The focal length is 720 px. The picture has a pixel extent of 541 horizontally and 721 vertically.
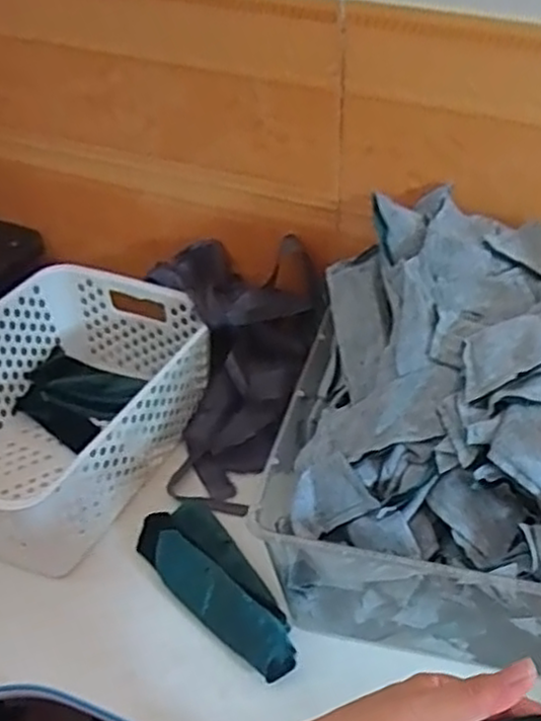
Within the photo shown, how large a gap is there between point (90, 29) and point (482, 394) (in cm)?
52.8

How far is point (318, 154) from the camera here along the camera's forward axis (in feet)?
2.35

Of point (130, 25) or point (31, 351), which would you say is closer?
point (130, 25)

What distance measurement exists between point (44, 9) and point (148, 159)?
0.492 feet

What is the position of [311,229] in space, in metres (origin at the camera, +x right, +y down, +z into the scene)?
(0.043, -0.120, 0.758)

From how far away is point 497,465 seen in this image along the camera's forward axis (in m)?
0.45

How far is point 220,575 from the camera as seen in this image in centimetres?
58.6

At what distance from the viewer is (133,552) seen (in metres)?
0.64

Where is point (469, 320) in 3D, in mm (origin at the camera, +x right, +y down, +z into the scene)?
(148, -26, 540)

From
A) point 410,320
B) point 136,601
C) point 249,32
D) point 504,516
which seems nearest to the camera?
point 504,516

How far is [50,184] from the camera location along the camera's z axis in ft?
2.96

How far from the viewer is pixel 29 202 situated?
93.4 centimetres

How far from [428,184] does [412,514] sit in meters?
0.31

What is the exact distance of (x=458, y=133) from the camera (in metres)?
0.62

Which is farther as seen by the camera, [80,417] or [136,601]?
[80,417]

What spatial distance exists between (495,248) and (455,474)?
19.4 centimetres

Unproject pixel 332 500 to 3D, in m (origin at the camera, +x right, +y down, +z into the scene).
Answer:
(0.046, 0.105, 0.519)

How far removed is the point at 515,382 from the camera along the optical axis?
476 millimetres

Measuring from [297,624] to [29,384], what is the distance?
1.410 ft

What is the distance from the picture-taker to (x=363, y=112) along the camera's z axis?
0.67m

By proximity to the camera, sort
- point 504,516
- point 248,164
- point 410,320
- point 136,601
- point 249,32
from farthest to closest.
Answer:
point 248,164 > point 249,32 > point 136,601 > point 410,320 > point 504,516

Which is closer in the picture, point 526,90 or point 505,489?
point 505,489

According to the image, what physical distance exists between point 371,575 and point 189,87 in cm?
49.5
